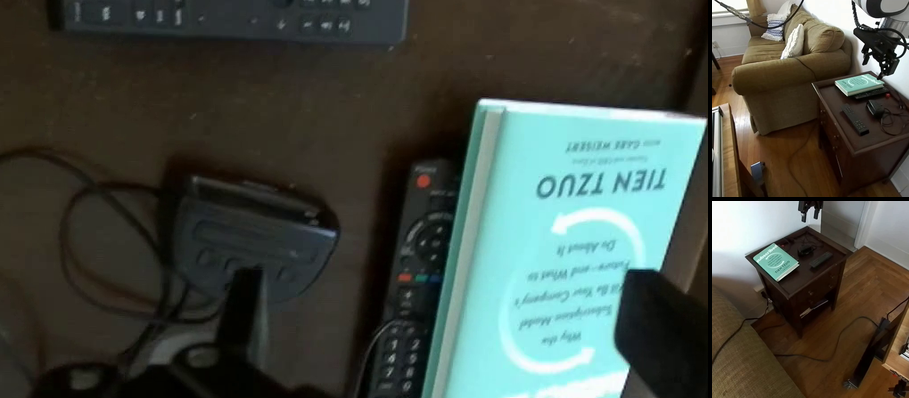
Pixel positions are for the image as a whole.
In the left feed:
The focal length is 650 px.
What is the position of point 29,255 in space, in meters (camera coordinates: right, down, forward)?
(-0.182, 0.032, 0.357)

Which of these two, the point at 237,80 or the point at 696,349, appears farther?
the point at 237,80

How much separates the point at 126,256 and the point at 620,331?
0.945 ft

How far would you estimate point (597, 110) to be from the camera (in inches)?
15.31

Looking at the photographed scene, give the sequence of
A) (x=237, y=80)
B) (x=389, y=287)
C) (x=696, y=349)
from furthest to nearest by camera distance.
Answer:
(x=389, y=287)
(x=237, y=80)
(x=696, y=349)

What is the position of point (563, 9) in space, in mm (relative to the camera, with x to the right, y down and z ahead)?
(124, -113, 402)

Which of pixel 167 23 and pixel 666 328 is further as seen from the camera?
pixel 167 23

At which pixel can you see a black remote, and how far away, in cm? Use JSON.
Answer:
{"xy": [402, 334], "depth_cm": 41.7}

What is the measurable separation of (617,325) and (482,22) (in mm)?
263

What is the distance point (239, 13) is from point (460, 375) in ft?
0.821

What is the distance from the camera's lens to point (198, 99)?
1.167ft

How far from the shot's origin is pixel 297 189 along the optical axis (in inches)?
15.37

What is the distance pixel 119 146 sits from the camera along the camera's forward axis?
0.351 meters

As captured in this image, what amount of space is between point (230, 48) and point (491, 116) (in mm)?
144

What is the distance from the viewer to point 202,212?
347 millimetres

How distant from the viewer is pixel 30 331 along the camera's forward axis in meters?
0.372

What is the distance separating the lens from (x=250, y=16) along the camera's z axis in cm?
32.9

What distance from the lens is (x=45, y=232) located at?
0.354 metres
